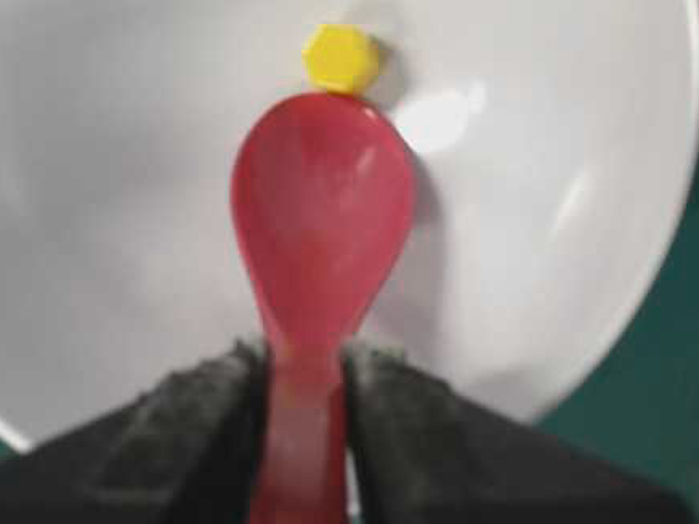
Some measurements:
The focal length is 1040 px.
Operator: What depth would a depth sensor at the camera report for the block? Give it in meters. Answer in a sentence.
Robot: The distance between the lens and the block is 0.226 m.
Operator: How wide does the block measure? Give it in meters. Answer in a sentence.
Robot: Side to side, the width of the block is about 0.018 m.
